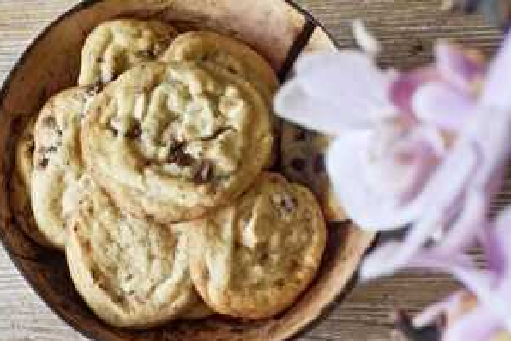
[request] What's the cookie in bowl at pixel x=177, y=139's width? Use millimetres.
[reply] approx. 84 mm
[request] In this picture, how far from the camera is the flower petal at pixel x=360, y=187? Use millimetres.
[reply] approx. 519 mm
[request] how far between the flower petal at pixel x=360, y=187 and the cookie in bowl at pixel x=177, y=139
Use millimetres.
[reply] approx. 260 mm
